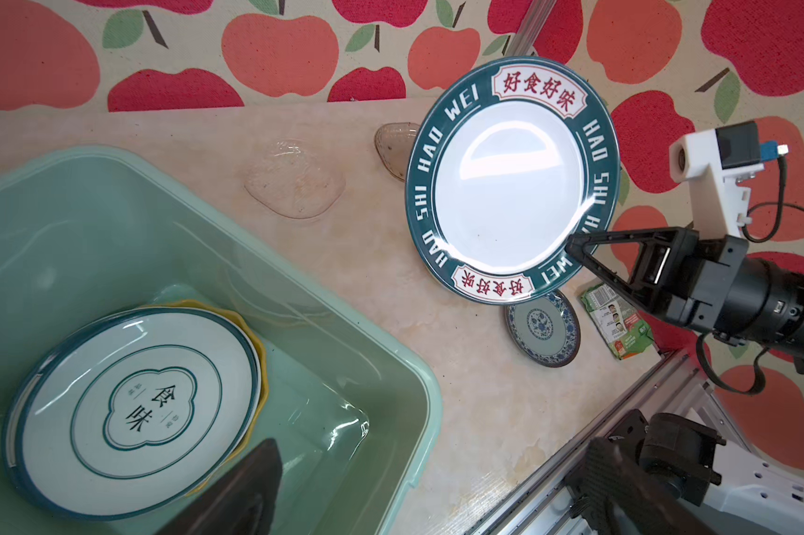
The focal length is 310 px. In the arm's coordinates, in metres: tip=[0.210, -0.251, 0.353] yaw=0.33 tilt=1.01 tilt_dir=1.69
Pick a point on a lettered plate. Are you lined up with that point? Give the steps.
Lettered plate: at (513, 173)
Spot straight below the gripper: (341, 460)
Error right in the picture ≈ 0.092 m
Error up in the picture ≈ 0.194 m
Picture right, in the arm's axes = (cos(yaw), sin(yaw)) = (cos(0.33), sin(0.33)) = (0.946, 0.324)
Picture up, in the arm's axes = (-sin(yaw), cos(yaw)) = (-0.324, 0.946)
Move = error right × picture right + error up × picture up = 0.092 × (0.946, 0.324) + 0.194 × (-0.324, 0.946) = (0.024, 0.213) m
Target = tip + move = (0.210, -0.251) + (0.024, 0.213) = (0.234, -0.038) m
Length of the move = √(0.024² + 0.213²) = 0.214 m
Lined up (within 0.02 m)? 0.214 ≥ 0.02, so no
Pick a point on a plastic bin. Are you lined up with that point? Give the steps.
Plastic bin: at (109, 239)
Spot straight below the gripper: (341, 460)
Error right in the picture ≈ -0.244 m
Error up in the picture ≈ 0.170 m
Picture right, in the arm's axes = (cos(yaw), sin(yaw)) = (cos(0.33), sin(0.33)) = (0.946, 0.324)
Picture up, in the arm's axes = (-sin(yaw), cos(yaw)) = (-0.324, 0.946)
Move = error right × picture right + error up × picture up = -0.244 × (0.946, 0.324) + 0.170 × (-0.324, 0.946) = (-0.286, 0.082) m
Target = tip + move = (0.210, -0.251) + (-0.286, 0.082) = (-0.076, -0.169) m
Length of the move = √((-0.286)² + 0.082²) = 0.298 m
Lined up (within 0.02 m)? 0.298 ≥ 0.02, so no
